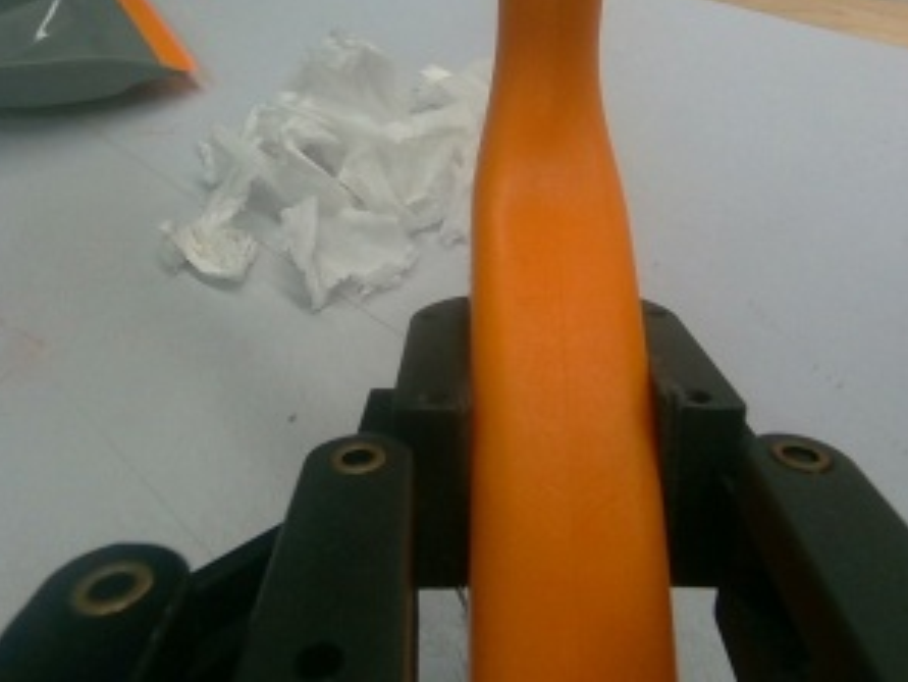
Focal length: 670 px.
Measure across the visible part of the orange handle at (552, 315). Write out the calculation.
Actual span ~ 2.2 cm
Endpoints: (475, 315), (640, 315)
Apparent span = 640 - 475 = 165 px
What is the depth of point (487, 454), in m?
0.079
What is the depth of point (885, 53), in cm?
34.5
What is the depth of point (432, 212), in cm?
27.0
